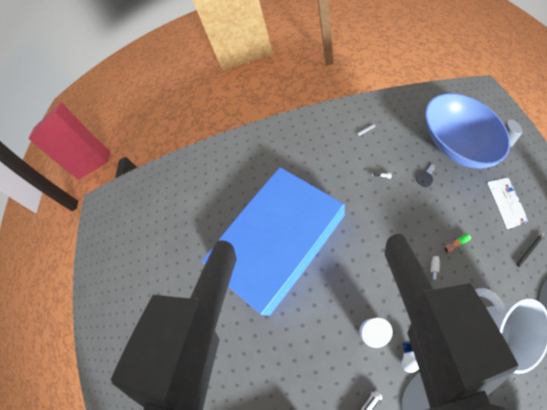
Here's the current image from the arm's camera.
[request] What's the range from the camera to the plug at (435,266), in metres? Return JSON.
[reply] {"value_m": 0.273}
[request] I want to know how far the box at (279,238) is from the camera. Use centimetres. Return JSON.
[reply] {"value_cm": 31.9}
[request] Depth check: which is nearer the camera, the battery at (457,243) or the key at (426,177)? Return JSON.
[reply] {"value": "battery"}
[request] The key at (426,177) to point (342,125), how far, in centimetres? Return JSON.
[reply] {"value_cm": 17.4}
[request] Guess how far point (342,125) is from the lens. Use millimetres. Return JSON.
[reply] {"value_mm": 424}
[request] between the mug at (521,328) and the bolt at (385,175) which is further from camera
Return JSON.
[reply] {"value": "bolt"}
